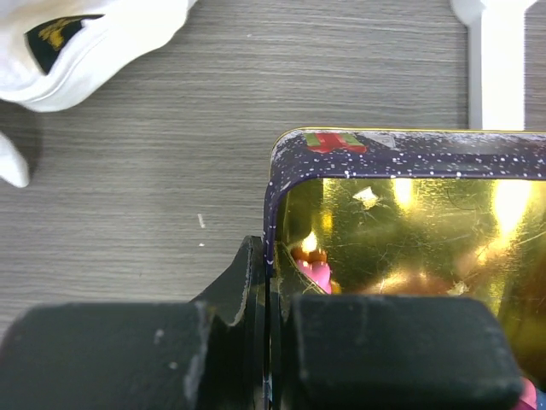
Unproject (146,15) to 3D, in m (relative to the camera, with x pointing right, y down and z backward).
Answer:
(-0.075, -0.112, -0.195)

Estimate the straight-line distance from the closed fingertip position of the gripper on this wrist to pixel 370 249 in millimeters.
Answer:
59

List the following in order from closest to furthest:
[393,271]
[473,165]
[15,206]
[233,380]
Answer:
[233,380]
[473,165]
[393,271]
[15,206]

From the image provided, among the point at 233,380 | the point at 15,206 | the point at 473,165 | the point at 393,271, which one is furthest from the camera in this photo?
the point at 15,206

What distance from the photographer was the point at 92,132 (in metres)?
0.248

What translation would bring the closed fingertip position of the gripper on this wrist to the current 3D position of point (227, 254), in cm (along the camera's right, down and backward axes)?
(-3.1, 1.8, -10.1)

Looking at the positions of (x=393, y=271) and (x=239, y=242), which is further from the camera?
(x=239, y=242)

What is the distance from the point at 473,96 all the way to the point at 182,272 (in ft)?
0.850

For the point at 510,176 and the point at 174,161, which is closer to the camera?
the point at 510,176

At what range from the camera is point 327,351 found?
32 mm

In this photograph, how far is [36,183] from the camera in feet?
0.803

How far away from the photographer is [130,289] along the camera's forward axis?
0.806 ft

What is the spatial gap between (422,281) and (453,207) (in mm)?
43

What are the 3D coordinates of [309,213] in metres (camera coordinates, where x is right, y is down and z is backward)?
(0.017, 0.003, -0.164)

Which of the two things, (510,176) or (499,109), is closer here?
(510,176)

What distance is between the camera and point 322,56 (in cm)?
25.8

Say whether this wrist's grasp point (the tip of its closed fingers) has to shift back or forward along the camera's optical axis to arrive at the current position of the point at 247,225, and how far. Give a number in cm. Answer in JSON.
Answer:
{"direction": "forward", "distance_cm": 10.2}

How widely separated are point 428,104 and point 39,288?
0.325 metres

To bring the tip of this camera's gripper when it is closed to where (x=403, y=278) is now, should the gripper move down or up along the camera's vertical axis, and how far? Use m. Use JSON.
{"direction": "down", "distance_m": 0.020}

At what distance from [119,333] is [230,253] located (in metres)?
0.220

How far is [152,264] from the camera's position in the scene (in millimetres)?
247

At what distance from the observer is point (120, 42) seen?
0.644ft

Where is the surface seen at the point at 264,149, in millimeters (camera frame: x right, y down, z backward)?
(-7, -44, -254)

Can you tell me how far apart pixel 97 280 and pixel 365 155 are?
0.222m

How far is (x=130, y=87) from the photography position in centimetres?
25.0

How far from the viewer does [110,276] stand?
245 millimetres
